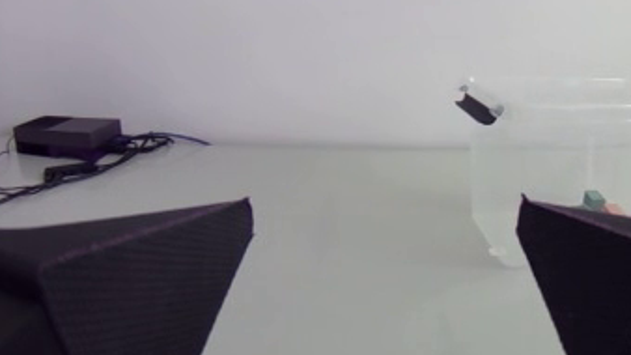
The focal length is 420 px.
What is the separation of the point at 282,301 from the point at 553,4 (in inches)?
27.92

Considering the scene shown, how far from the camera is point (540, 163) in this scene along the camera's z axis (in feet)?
1.138

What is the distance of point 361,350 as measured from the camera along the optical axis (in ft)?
1.057

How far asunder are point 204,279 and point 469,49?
752 mm

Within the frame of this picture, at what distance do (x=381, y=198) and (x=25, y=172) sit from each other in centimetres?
65.0

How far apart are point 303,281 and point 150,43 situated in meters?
0.635

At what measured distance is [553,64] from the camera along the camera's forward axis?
0.707 m

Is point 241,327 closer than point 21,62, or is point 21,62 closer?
point 241,327

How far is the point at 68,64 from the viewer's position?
855 millimetres

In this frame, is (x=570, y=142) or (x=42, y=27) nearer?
(x=570, y=142)

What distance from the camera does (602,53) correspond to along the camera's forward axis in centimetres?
68.1

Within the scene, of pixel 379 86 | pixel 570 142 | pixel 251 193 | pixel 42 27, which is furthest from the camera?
pixel 42 27

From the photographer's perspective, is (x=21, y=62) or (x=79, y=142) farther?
(x=21, y=62)

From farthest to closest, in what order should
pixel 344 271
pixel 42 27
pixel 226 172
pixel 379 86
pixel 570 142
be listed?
pixel 42 27 → pixel 379 86 → pixel 226 172 → pixel 344 271 → pixel 570 142

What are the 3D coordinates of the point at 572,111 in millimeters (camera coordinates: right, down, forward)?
(221, -51, 315)

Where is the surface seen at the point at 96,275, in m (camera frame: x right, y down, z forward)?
(-0.033, 0.016, 0.057)

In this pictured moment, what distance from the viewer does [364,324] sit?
35.2 centimetres

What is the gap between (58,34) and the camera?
2.733ft

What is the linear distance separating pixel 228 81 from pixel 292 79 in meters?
0.130

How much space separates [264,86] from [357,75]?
183 mm

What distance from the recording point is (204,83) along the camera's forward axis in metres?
0.822

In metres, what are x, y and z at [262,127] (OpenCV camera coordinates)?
(-0.107, -0.096, 0.838)

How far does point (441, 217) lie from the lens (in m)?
0.529
